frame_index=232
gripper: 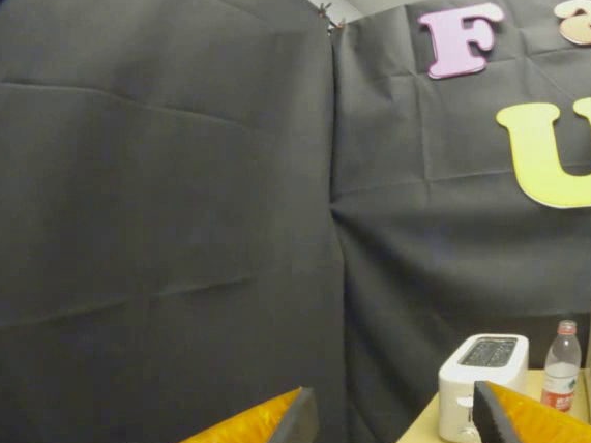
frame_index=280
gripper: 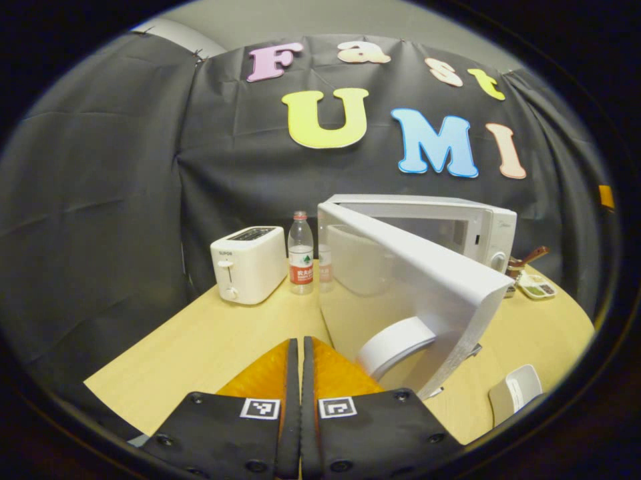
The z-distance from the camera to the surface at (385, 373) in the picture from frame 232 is 88.2 cm.
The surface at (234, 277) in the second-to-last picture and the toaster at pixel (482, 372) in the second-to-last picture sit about 50.9 cm from each other.
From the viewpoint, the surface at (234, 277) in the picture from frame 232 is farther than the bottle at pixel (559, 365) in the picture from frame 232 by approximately 29.9 cm.
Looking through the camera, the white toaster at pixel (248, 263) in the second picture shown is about 46.6 cm away.
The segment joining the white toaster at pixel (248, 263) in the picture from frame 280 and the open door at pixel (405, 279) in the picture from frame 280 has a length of 40.3 cm.
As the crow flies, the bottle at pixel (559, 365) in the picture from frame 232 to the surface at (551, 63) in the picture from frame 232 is 90.2 cm.
